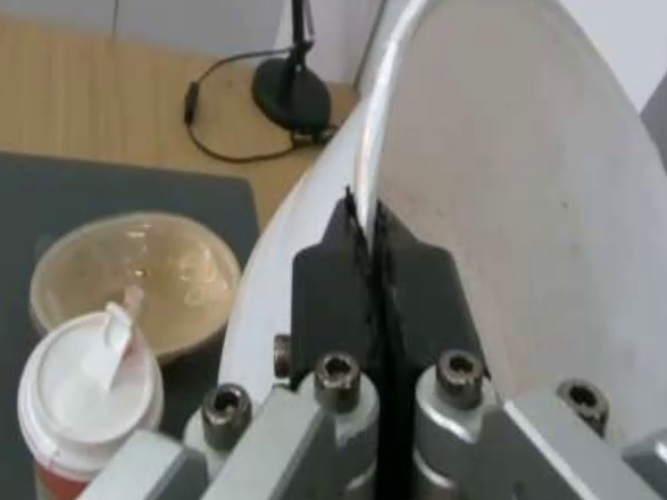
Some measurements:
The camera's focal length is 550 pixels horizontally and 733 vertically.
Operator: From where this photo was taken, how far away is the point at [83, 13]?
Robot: Close to 126.8 centimetres.
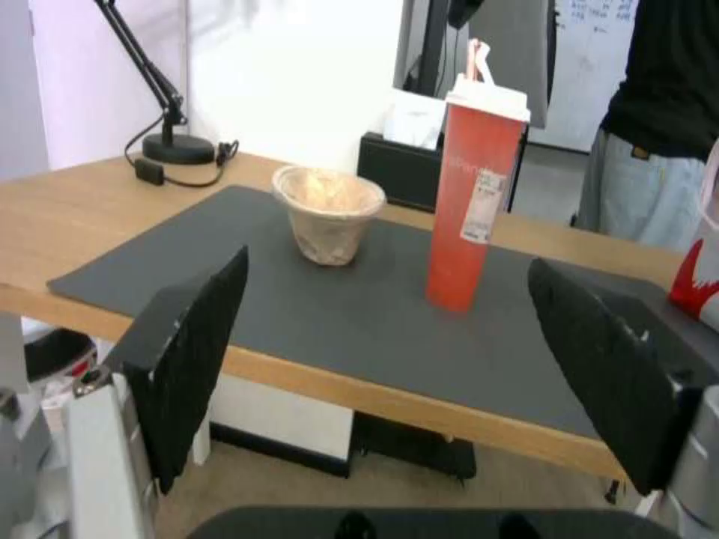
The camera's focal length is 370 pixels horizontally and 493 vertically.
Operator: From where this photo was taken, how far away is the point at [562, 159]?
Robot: Close to 290.2 centimetres.
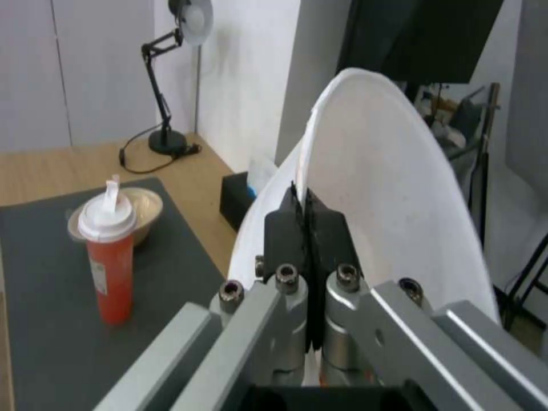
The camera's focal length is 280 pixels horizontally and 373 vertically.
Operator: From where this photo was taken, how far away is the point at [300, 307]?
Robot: Close to 8.8 centimetres.
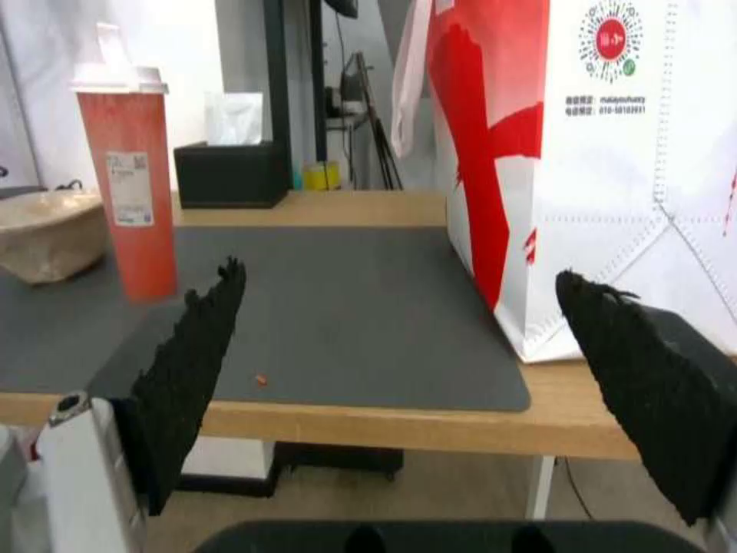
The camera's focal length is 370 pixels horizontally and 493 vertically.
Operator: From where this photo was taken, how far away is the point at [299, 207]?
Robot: Close to 77.6 centimetres.
